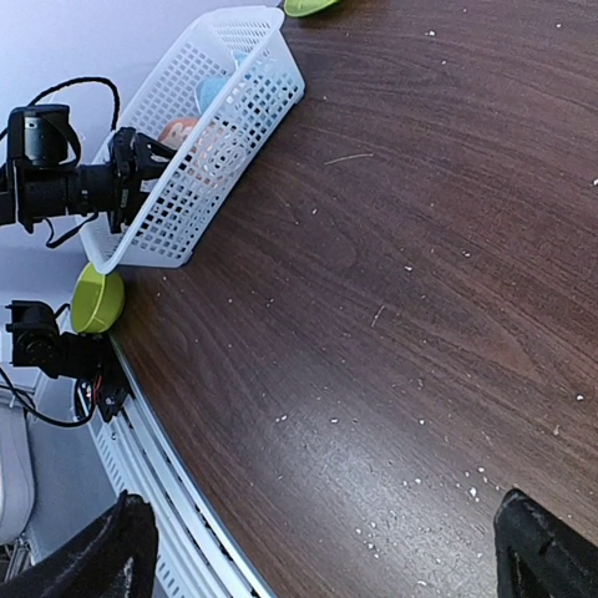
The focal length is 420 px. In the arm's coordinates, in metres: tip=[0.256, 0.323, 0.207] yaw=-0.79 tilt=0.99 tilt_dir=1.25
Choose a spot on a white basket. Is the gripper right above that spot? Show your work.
White basket: at (264, 86)
Spot straight below the gripper: (494, 482)
Error right in the picture ≈ -0.147 m
Error up in the picture ≈ 0.395 m
Picture right, in the arm's axes = (cos(yaw), sin(yaw)) = (cos(-0.79), sin(-0.79)) = (0.704, -0.710)
Picture up, in the arm's axes = (-sin(yaw), cos(yaw)) = (0.710, 0.704)
Move = error right × picture right + error up × picture up = -0.147 × (0.704, -0.710) + 0.395 × (0.710, 0.704) = (0.177, 0.382) m
Target = tip + move = (0.256, 0.323) + (0.177, 0.382) = (0.433, 0.705) m
Length of the move = √(0.177² + 0.382²) = 0.421 m
Lined up (within 0.02 m)? 0.421 ≥ 0.02, so no
